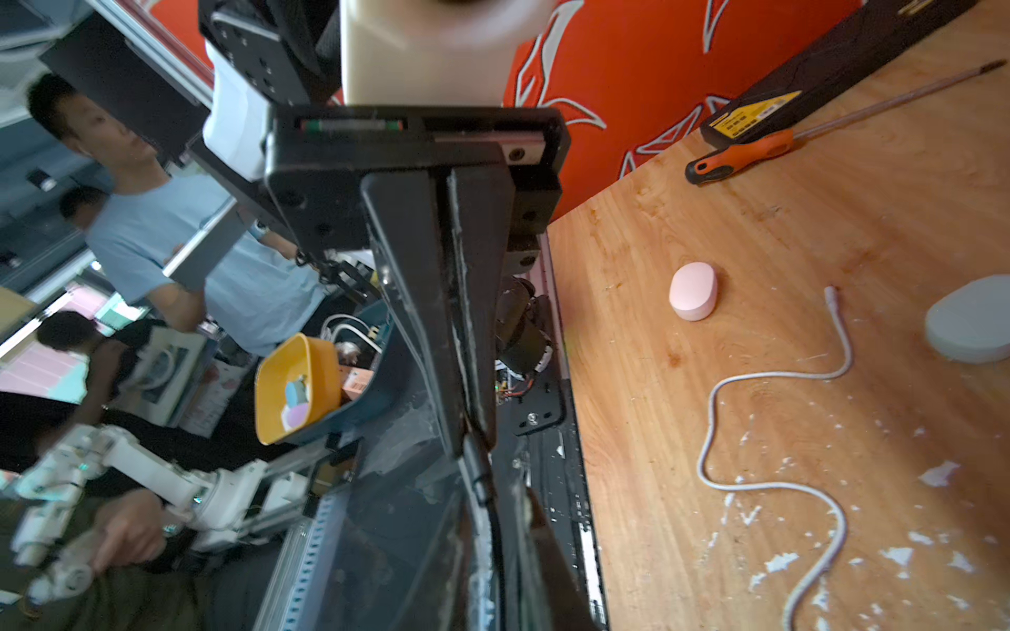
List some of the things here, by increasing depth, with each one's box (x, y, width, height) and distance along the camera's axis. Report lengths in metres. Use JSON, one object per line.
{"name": "pink oval case", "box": [669, 262, 49, 59], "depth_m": 0.363}
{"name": "black box", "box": [700, 0, 277, 149], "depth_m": 0.403}
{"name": "orange screwdriver", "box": [685, 59, 322, 126], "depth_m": 0.439}
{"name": "black box", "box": [39, 13, 170, 151], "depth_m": 0.559}
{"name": "yellow plastic bin", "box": [255, 333, 87, 112], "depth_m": 0.644}

